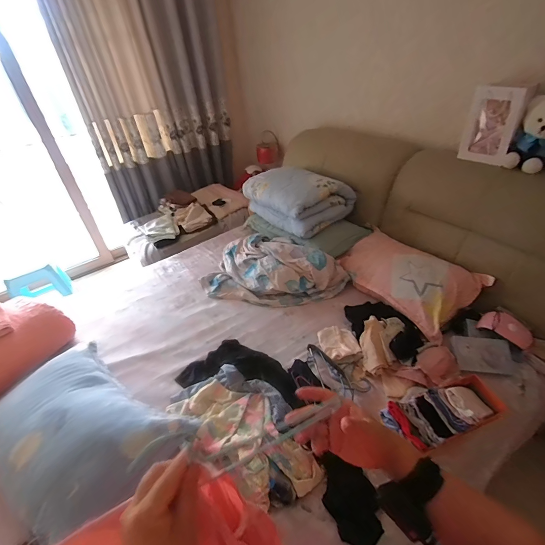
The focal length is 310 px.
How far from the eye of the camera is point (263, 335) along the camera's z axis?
1424mm

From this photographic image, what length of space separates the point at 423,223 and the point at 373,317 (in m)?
0.645

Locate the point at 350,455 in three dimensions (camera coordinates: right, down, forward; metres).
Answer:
(0.118, 0.278, 0.471)

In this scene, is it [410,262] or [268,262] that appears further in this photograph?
[268,262]

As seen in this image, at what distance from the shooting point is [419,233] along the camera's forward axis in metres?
1.665

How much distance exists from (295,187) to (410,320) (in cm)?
85.9

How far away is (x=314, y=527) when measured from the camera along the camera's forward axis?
88.7cm

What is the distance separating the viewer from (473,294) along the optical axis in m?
1.414

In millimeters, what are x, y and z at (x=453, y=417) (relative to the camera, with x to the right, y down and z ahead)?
(583, 466, 1000)

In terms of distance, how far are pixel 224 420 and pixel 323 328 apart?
1.961ft

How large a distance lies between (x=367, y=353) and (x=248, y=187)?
1.243 meters

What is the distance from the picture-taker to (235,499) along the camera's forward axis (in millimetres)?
466

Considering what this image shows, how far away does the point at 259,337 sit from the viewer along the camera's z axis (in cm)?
141.4

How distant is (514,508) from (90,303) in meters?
2.393

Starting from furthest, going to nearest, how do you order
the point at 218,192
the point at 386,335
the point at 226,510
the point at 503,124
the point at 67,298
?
1. the point at 218,192
2. the point at 67,298
3. the point at 503,124
4. the point at 386,335
5. the point at 226,510

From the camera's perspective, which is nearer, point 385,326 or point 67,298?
point 385,326

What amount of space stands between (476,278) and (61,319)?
192.1 centimetres

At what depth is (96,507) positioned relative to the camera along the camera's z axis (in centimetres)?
85.3

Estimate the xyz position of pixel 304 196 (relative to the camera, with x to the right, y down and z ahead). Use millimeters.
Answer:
(172, -408, 1663)

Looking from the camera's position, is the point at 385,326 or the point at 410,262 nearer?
the point at 385,326

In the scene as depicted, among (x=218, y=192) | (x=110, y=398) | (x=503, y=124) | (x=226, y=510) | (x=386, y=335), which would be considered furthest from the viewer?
(x=218, y=192)

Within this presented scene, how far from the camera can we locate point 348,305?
5.296 feet

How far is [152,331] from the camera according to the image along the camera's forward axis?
1.513 metres
